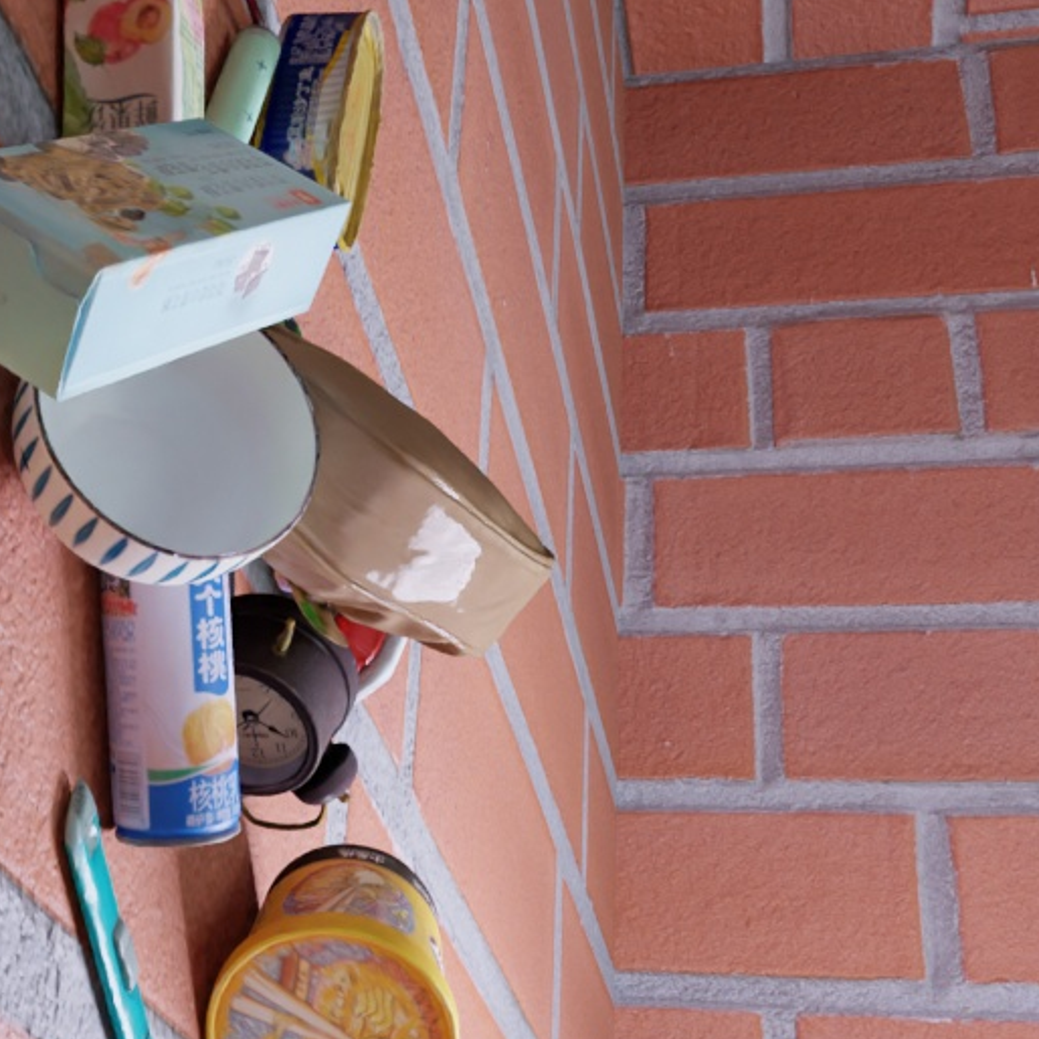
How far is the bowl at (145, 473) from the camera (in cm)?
70.3
